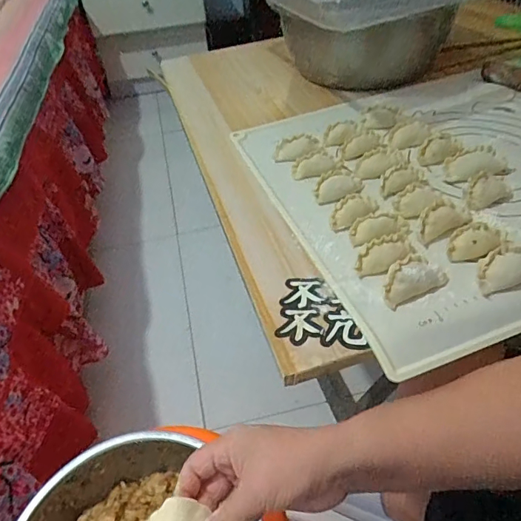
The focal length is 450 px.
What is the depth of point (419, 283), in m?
0.369
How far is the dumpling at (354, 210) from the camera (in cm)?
45.2
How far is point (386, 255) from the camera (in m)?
0.395
